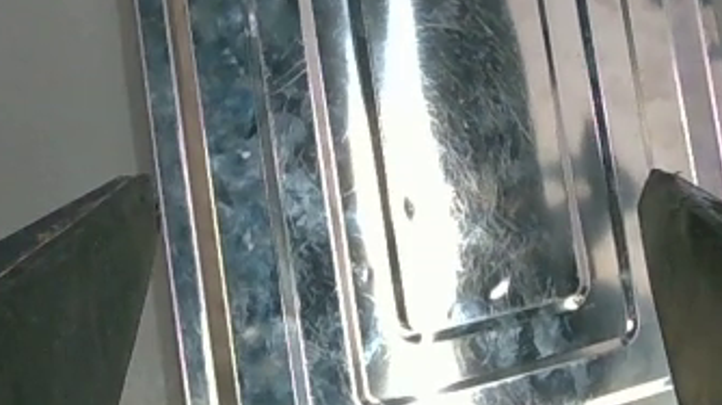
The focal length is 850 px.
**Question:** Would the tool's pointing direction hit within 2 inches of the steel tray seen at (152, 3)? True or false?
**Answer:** False.

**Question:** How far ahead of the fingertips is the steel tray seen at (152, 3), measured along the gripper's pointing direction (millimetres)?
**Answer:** 139

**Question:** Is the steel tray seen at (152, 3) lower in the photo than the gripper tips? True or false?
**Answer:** False.

